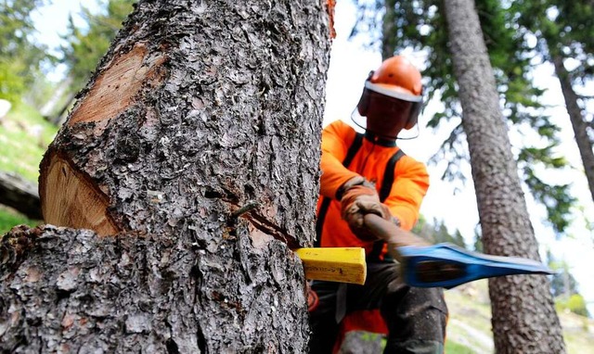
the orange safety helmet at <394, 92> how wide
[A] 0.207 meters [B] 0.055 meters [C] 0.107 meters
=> [A]
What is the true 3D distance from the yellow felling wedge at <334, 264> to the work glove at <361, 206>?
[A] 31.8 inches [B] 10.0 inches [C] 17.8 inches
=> [C]
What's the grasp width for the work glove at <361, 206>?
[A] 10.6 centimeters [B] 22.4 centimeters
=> [A]
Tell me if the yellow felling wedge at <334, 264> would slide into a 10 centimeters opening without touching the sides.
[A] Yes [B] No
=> [A]
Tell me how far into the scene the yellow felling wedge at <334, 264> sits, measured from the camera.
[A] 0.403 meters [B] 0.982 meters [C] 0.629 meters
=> [B]
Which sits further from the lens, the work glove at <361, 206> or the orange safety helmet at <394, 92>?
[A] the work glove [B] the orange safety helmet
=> [B]
